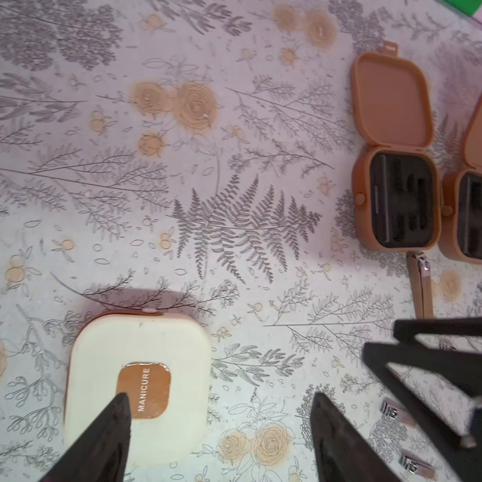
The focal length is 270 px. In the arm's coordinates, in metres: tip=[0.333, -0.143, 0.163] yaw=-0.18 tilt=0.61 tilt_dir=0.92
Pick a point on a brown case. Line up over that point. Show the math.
Brown case: at (390, 92)
Spot straight below the gripper: (177, 328)
Gap right in the image ≈ 0.241 m
Gap up in the image ≈ 0.230 m
Image right, in the arm's axes = (cos(yaw), sin(yaw)) = (cos(-0.18), sin(-0.18)) = (0.984, -0.179)
Image up, in the arm's axes = (-sin(yaw), cos(yaw)) = (0.179, 0.984)
Move = gap right * image right + gap up * image up = 0.241 * (0.984, -0.179) + 0.230 * (0.179, 0.984) = (0.278, 0.183) m
Goal = tip + move = (0.333, -0.143) + (0.278, 0.183) = (0.611, 0.040) m
Distance to move = sqrt(0.278^2 + 0.183^2) = 0.333 m
Lined up to begin with (within 0.02 m)? 0.333 >= 0.02, so no
